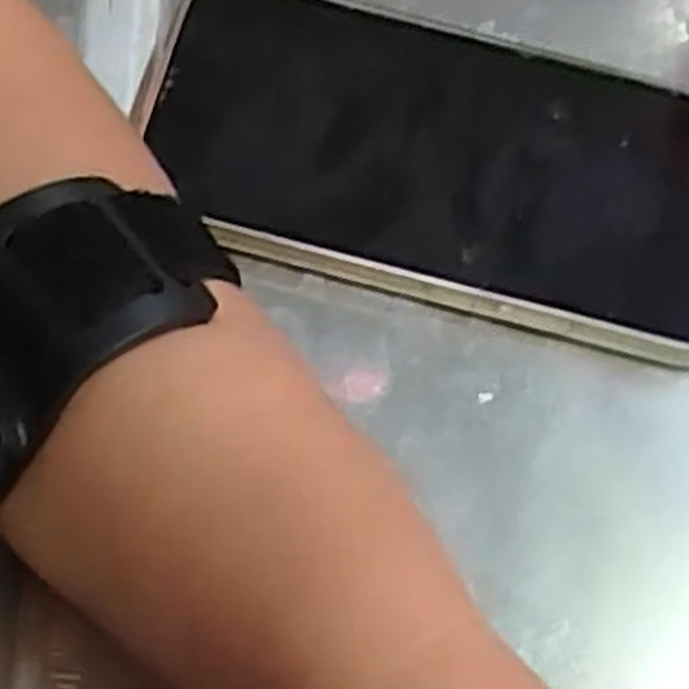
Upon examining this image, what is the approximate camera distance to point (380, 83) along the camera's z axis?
0.278m

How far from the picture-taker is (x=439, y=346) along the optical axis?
26.6 centimetres

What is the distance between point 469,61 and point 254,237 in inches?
3.19

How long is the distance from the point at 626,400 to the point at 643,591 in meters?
0.047

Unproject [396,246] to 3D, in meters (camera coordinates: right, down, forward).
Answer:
(0.013, -0.024, 0.259)

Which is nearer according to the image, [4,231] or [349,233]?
[4,231]

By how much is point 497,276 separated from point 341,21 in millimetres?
82

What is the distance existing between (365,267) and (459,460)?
0.052 meters

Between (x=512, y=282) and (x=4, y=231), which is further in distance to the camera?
(x=512, y=282)

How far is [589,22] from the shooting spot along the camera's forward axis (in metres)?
0.319

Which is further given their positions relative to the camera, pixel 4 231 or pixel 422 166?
pixel 422 166

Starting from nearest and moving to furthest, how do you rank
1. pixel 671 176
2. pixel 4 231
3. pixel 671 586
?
pixel 4 231 < pixel 671 586 < pixel 671 176

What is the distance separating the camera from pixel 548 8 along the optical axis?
0.311m

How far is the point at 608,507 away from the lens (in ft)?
0.835

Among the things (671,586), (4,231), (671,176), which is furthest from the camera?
(671,176)

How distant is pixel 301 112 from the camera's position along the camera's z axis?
0.269 m

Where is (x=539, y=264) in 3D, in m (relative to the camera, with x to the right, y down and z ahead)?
(0.048, -0.020, 0.264)

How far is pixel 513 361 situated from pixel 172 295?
0.366 feet

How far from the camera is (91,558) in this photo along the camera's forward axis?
0.575ft

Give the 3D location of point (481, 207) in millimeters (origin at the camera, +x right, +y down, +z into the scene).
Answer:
(34, -34, 266)

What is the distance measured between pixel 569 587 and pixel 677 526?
0.032m

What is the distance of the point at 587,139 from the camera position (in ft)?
0.914

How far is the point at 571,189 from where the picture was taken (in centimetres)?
27.3
